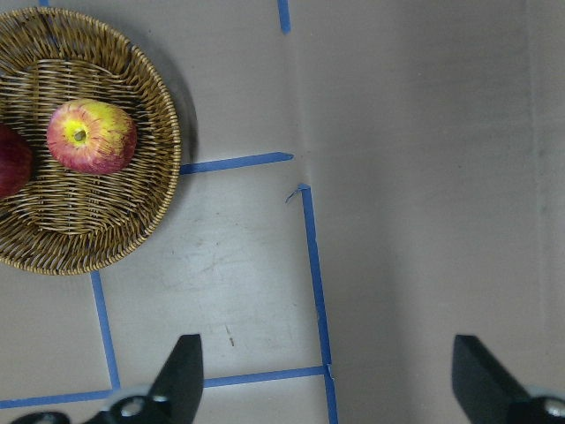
Query: How far from the point at (233, 262) is the point at (431, 172)?
A: 0.106m
B: 0.228m
Result: B
Query: depth check: the point at (175, 351) beyond the point at (233, 262)?
A: Yes
B: No
Result: B
Query: Give the 3D distance separating the point at (136, 64) and the point at (455, 263).
A: 0.184m
B: 0.381m
Result: B
Query: Give the depth of the point at (431, 172) relative to the camera.
A: 0.196m
B: 0.425m
Result: B
Query: Could you tell me how far apart the point at (291, 316) and the point at (113, 299) really are?
A: 0.197m
B: 0.125m
C: 0.080m
Result: A
Query: how about the point at (455, 263), is it farther than 0.2m from the camera
A: No
B: Yes
Result: B
Query: Compute the depth of the point at (136, 64) in camera coordinates.
A: 0.196m
B: 0.394m
C: 0.792m
D: 0.098m
Result: B
Query: So how far away from us is the point at (291, 316) in this picture?
A: 0.240m
B: 0.127m
C: 0.452m
D: 0.853m
Result: C
